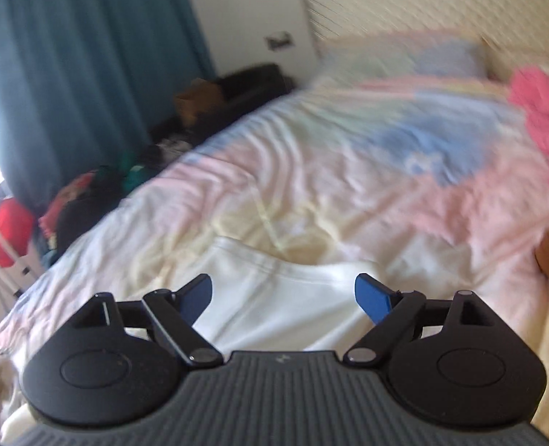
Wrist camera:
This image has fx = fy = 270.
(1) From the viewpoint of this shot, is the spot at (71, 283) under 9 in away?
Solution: Nope
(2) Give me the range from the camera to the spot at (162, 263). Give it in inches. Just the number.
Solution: 15.9
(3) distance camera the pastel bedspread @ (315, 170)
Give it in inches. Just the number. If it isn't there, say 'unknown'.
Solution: 18.4
